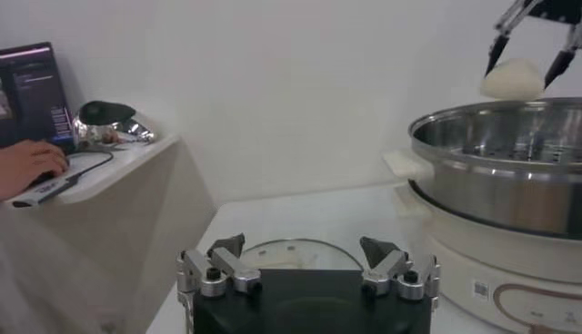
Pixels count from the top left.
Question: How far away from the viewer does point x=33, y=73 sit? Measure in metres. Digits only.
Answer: 0.711

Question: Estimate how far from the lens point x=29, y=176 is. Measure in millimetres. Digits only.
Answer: 504

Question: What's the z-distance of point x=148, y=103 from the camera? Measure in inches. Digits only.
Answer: 29.1

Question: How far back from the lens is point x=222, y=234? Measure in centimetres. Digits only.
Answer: 65.1

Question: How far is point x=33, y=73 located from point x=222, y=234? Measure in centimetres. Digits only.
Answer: 60.1

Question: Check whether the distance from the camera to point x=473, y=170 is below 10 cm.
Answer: no

